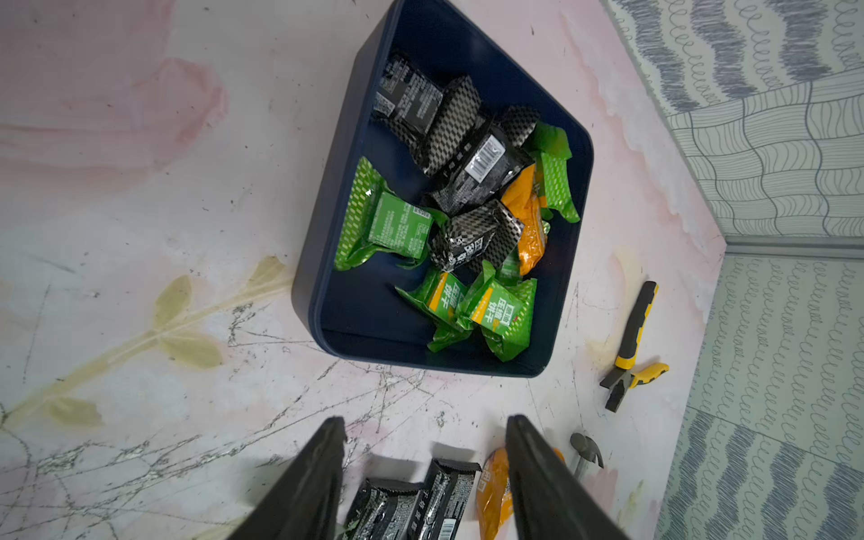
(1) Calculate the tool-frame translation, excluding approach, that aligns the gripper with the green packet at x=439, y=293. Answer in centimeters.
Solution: Right: 1.0 cm, down: 2.7 cm.
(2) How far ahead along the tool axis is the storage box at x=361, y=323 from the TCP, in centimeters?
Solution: About 10.8 cm.
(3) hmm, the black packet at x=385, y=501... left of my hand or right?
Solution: Left.
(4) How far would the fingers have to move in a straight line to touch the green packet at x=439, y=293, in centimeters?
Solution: About 12.4 cm.
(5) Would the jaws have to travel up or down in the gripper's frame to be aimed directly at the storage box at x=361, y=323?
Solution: Down.
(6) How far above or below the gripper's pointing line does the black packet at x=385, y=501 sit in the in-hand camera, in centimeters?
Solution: Down: 14.9 cm.
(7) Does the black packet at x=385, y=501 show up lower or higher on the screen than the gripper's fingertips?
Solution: Lower.
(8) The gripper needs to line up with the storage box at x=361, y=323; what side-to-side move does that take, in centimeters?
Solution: Left: 4.5 cm.
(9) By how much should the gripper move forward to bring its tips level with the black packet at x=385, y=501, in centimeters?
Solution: About 5.7 cm.
